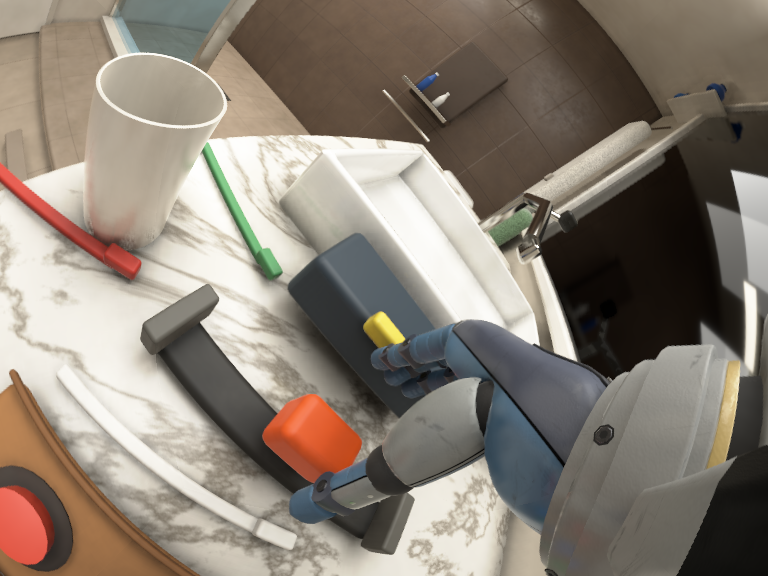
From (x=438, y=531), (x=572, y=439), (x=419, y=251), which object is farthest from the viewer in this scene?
(x=419, y=251)

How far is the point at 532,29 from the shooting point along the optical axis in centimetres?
138.9

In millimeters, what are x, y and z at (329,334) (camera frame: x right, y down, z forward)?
(-44, 38, 236)

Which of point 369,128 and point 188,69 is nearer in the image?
point 188,69

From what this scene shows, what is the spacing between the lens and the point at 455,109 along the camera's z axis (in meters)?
1.821

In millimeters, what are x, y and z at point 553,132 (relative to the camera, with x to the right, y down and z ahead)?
(1246, -1143, 1714)

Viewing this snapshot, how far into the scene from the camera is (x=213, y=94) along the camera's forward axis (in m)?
0.147

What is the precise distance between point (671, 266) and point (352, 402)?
28.24 inches

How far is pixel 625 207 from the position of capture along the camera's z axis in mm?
794

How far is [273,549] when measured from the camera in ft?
0.453

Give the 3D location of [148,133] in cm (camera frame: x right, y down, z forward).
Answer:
(-11.6, -7.6, 9.8)

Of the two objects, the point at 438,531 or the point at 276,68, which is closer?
the point at 438,531

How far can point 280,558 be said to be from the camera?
136 millimetres

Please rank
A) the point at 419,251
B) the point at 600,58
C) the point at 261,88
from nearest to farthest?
the point at 419,251
the point at 600,58
the point at 261,88

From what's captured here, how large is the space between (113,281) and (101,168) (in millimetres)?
85

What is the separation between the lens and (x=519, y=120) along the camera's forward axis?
1.772 metres

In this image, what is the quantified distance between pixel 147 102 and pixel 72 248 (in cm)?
11.9

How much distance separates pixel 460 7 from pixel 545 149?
1317mm

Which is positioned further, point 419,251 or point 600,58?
point 600,58

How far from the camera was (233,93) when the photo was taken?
173.6 centimetres

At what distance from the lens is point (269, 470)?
16.2 centimetres

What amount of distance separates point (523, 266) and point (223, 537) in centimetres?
131.1

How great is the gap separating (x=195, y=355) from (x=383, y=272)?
170mm
